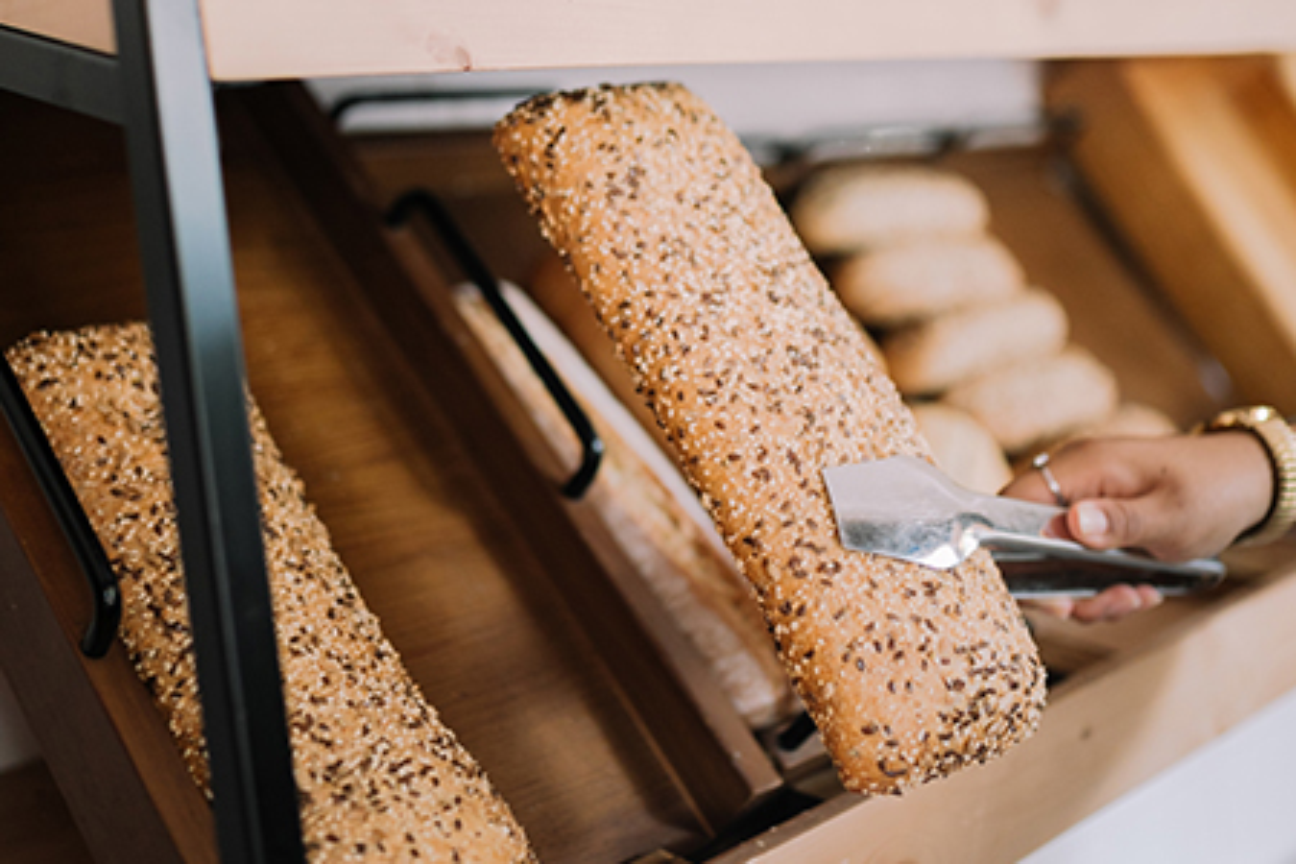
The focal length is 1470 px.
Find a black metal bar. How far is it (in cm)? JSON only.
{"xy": [511, 326], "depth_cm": 73.0}
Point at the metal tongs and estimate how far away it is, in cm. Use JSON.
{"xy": [989, 525], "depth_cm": 61.4}
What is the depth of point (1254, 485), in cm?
75.9
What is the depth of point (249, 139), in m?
0.81
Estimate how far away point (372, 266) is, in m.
0.79
